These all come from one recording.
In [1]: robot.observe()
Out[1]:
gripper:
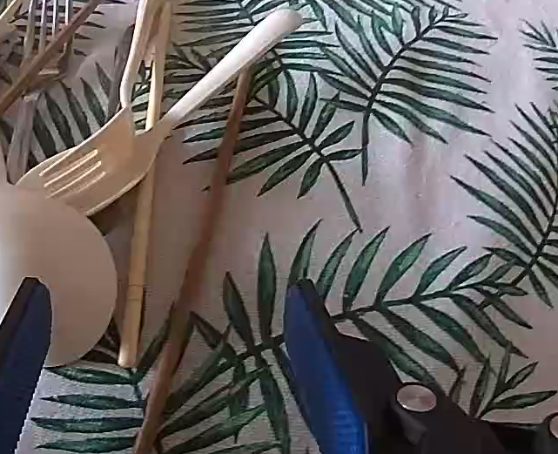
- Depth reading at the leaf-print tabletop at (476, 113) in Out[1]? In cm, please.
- approx. 24.8 cm
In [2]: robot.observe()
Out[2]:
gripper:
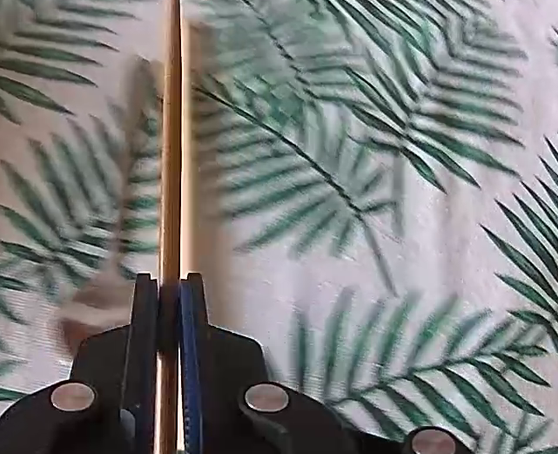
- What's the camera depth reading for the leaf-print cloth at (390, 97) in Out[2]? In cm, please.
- approx. 24.3 cm
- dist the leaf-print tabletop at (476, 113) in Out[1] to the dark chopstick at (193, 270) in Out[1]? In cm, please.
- approx. 15.8 cm
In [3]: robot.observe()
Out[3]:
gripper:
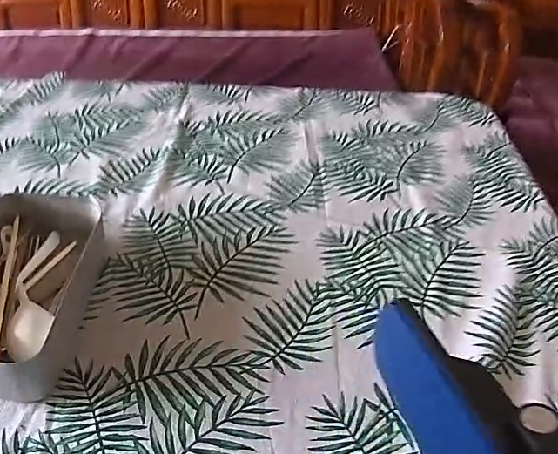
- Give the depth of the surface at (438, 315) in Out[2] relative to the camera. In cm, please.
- approx. 20.1 cm
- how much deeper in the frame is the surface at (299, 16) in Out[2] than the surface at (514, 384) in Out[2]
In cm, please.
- approx. 6.6 cm
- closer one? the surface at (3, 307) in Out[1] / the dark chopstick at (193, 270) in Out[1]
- the surface at (3, 307) in Out[1]
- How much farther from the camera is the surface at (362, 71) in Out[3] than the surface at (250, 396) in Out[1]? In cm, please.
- 101.7 cm
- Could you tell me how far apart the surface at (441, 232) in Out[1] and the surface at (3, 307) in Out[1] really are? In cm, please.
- approx. 16.4 cm
